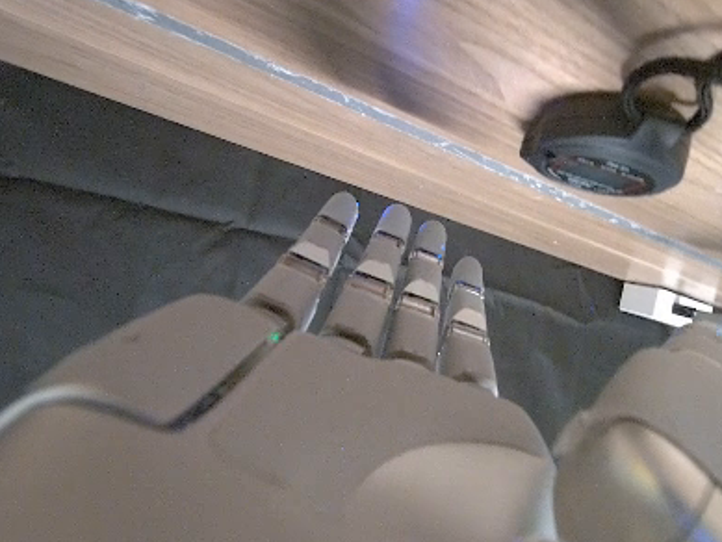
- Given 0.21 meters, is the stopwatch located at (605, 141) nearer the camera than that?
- Yes
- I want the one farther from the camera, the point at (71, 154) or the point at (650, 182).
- The point at (71, 154)
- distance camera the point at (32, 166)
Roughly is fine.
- 0.44 meters
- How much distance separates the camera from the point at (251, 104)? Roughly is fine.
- 0.30 meters
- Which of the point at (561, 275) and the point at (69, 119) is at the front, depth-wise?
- The point at (69, 119)
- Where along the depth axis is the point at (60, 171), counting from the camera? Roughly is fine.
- 0.44 meters
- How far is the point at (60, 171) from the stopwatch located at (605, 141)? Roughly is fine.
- 0.47 meters
